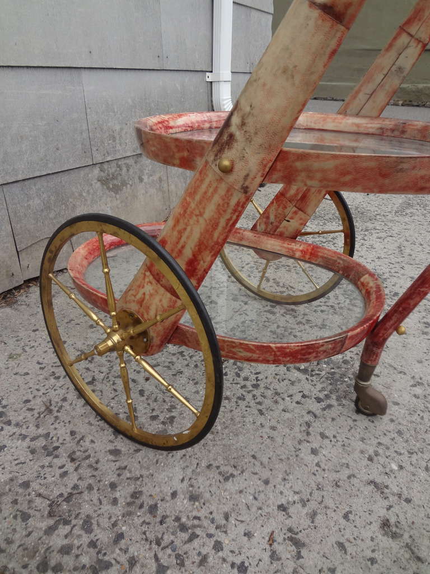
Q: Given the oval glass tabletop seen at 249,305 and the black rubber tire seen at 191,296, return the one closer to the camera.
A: The black rubber tire.
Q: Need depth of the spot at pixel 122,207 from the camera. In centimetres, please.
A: ~141 cm.
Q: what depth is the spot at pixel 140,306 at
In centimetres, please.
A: ~71 cm.
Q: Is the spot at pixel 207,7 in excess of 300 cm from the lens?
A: No.
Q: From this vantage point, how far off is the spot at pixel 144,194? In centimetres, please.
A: ~148 cm.
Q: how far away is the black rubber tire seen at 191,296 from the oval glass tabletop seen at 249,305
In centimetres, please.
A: ~45 cm.
